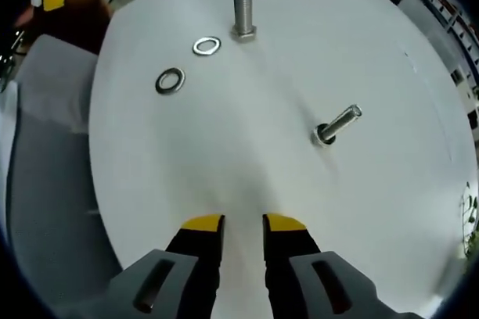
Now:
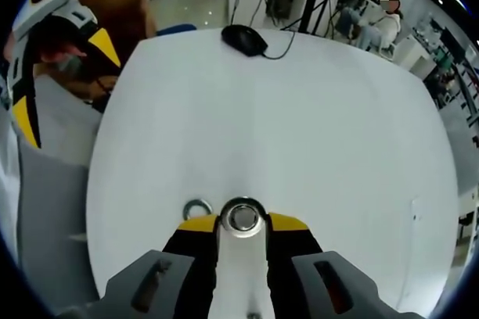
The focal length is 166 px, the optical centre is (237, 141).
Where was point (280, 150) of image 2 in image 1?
[256, 4]
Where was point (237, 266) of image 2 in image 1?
[265, 70]
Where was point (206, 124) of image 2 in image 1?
[193, 9]
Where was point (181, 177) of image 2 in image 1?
[185, 34]
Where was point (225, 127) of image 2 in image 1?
[209, 6]
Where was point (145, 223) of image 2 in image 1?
[156, 78]
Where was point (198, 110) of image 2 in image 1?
[184, 7]
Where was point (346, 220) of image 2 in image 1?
[338, 33]
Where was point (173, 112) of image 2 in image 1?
[164, 15]
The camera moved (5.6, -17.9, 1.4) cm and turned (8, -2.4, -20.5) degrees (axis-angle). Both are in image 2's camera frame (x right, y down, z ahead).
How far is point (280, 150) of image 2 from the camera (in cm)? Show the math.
Match in image 1: (256, 4)
Lens distortion: too large to triangulate
Estimated depth ~ 21.1 cm
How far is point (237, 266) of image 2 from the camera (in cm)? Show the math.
Match in image 1: (265, 70)
Lens distortion: too large to triangulate
Estimated depth ~ 15.2 cm
